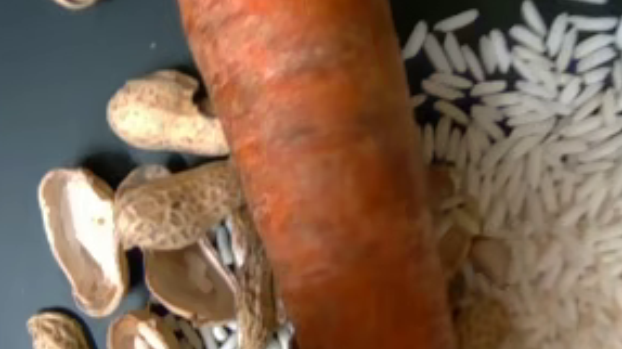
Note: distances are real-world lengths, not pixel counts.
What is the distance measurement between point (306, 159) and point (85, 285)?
0.058 m

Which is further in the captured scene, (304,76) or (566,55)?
(566,55)

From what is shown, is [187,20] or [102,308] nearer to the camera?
[187,20]

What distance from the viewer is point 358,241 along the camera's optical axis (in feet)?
0.280

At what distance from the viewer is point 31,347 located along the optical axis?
132 millimetres

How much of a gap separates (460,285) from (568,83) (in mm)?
36

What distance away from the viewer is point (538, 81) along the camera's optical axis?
4.22 inches

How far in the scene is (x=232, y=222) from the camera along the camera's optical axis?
11.6 centimetres

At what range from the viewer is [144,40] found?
11.9 cm

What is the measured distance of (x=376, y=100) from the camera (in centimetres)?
8.9

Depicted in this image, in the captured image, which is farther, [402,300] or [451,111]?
[451,111]

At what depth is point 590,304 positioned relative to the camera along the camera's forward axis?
10.9 centimetres

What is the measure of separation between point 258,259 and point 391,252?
3.5 centimetres

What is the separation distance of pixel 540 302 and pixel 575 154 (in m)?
0.024

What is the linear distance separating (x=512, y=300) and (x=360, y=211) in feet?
0.130

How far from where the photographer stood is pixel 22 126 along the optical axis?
126 mm

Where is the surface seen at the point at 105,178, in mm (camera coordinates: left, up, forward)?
(35, -1, 124)

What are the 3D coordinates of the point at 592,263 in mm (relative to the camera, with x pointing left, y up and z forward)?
(-45, -14, 108)

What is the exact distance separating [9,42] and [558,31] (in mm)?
90

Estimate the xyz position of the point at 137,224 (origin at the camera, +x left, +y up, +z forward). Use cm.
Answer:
(2.8, -0.8, 11.8)

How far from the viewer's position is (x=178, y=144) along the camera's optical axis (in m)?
0.115
